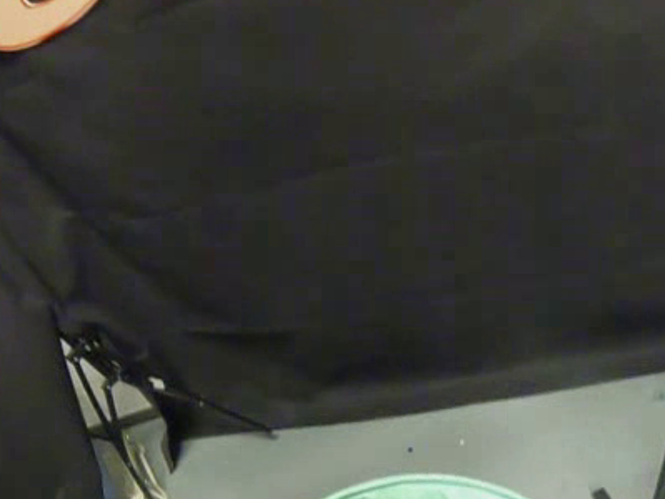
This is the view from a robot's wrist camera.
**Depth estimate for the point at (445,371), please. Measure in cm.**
Roughly 109.4 centimeters

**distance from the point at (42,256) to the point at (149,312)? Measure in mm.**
Roughly 278 millimeters

